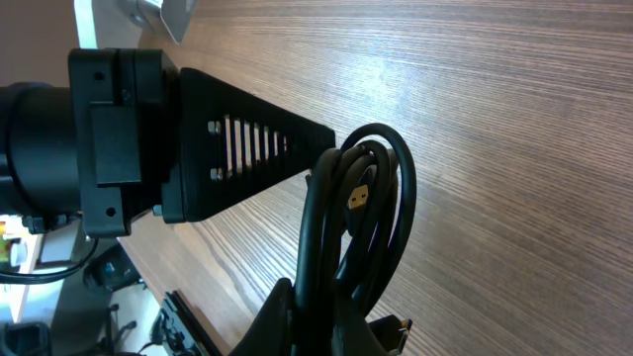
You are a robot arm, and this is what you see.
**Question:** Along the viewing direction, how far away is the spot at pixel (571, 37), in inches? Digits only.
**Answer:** 9.6

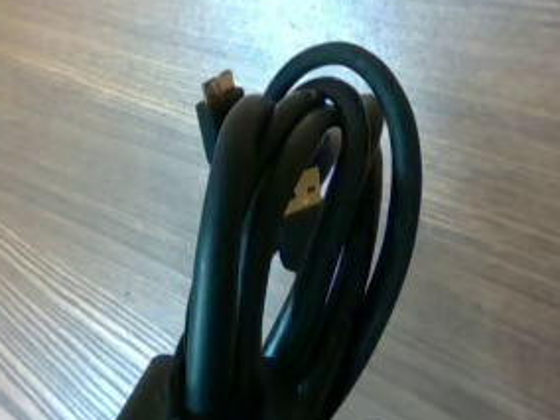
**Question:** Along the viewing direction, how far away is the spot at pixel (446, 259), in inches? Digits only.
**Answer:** 12.1

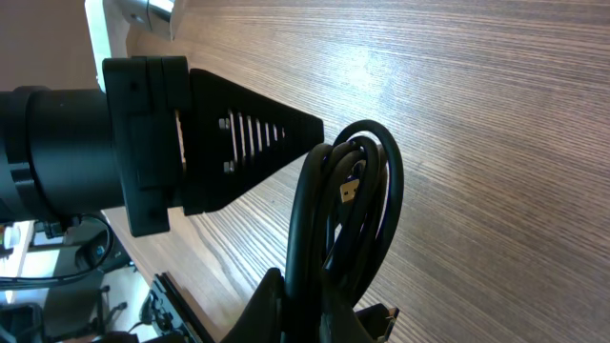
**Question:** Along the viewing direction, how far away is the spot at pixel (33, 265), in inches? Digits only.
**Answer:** 79.2

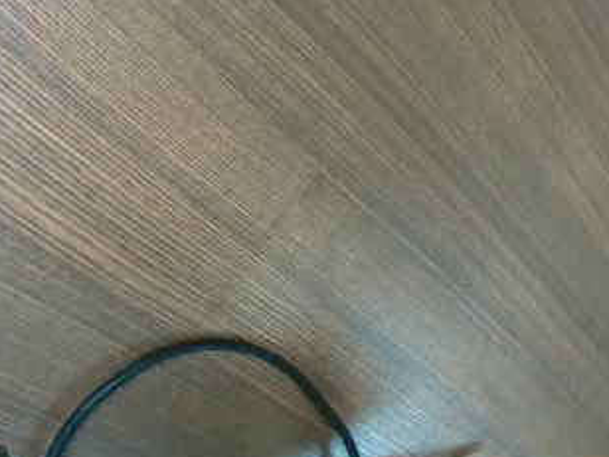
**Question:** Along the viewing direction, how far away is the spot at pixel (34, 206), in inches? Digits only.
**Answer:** 10.0

